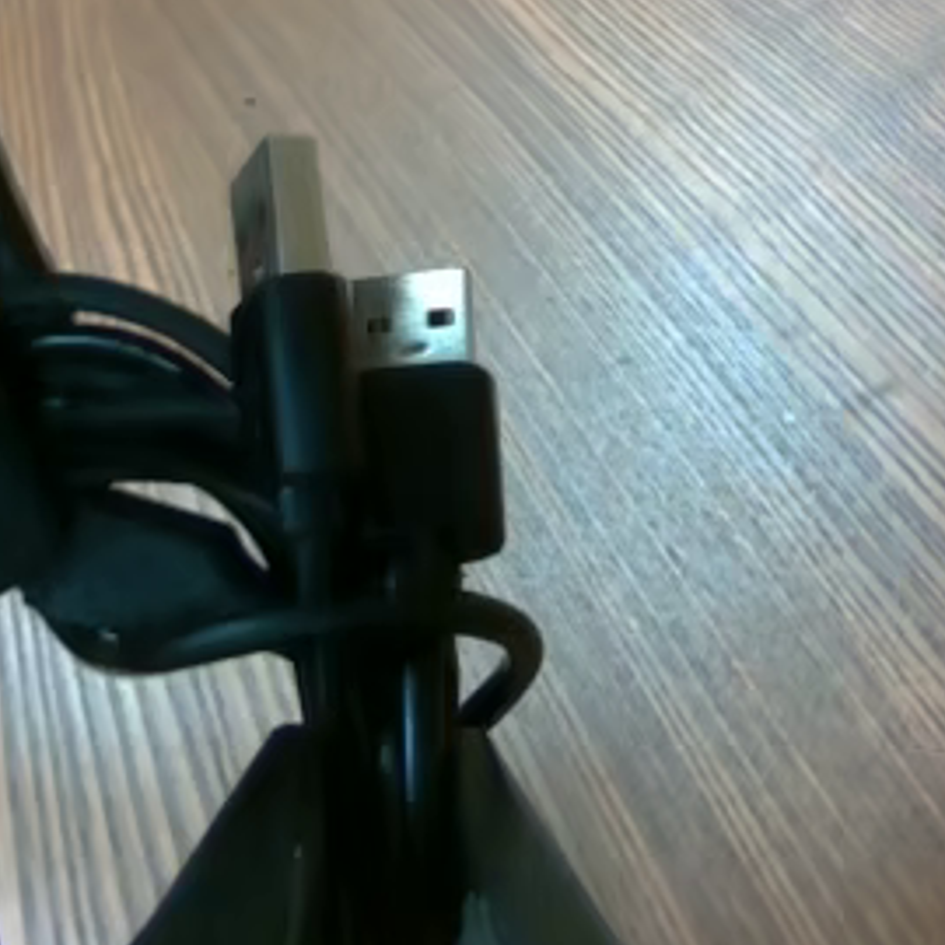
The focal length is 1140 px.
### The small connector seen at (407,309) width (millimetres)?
About 11 mm.

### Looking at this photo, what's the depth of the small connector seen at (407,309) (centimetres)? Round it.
About 11 cm.

